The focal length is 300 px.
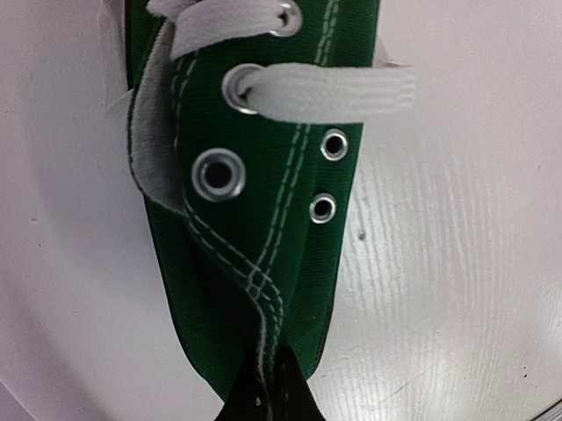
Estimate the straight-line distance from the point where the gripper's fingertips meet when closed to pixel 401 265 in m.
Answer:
0.073

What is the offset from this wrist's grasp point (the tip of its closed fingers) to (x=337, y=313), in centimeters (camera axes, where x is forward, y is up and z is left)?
(4.3, -0.1, -3.1)

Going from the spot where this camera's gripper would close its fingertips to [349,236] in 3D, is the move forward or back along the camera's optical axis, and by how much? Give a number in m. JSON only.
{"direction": "forward", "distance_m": 0.031}

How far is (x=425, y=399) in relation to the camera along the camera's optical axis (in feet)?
0.534

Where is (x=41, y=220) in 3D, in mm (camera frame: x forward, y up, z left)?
(122, -8, 120)

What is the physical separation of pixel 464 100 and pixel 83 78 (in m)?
0.166

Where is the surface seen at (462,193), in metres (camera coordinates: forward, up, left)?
(0.119, 0.005, -0.087)

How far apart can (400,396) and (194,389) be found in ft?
0.439

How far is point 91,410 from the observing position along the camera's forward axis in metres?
0.169

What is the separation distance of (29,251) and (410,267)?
0.201 m

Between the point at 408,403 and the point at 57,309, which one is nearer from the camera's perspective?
the point at 57,309

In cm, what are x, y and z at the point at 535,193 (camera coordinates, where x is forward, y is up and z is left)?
(11.9, 0.6, -14.2)

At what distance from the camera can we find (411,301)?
0.444 feet

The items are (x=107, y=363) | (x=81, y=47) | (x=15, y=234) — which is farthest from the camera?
(x=107, y=363)

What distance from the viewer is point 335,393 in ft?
0.509

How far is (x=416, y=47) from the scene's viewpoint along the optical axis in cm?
10.1

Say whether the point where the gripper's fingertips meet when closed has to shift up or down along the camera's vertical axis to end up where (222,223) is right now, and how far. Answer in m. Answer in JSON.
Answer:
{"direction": "up", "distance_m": 0.048}

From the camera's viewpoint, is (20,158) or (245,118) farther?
(20,158)

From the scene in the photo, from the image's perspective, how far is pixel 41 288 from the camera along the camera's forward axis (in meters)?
0.135

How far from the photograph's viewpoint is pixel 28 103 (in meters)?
0.105

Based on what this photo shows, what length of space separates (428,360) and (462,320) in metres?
0.033

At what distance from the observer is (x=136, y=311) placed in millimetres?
136

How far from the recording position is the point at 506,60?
0.100m

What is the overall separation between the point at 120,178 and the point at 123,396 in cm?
15.6

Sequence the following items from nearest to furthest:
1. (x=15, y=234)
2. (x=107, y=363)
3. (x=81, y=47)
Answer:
(x=81, y=47) → (x=15, y=234) → (x=107, y=363)

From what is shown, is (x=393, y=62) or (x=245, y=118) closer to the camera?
(x=245, y=118)

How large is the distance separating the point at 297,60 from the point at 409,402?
219mm
